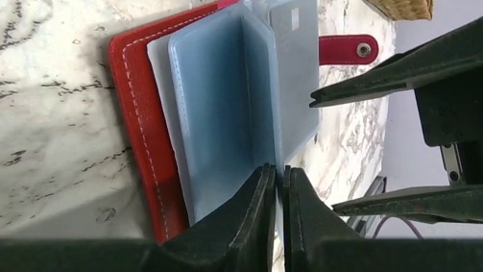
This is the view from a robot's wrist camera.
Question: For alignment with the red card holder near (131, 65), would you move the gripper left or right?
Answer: Left

